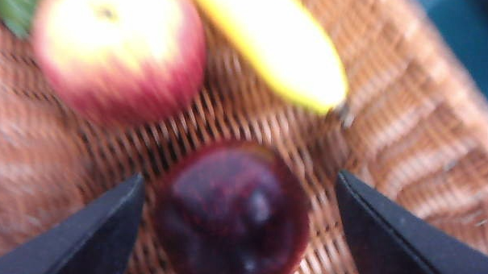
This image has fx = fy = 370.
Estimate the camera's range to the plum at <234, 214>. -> 13cm
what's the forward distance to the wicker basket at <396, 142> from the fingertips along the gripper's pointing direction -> 5cm
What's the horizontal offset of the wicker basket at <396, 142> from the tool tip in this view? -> 7cm right
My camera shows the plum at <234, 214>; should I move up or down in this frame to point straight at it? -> down
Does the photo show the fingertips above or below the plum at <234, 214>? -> above
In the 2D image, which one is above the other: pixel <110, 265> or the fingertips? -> the fingertips
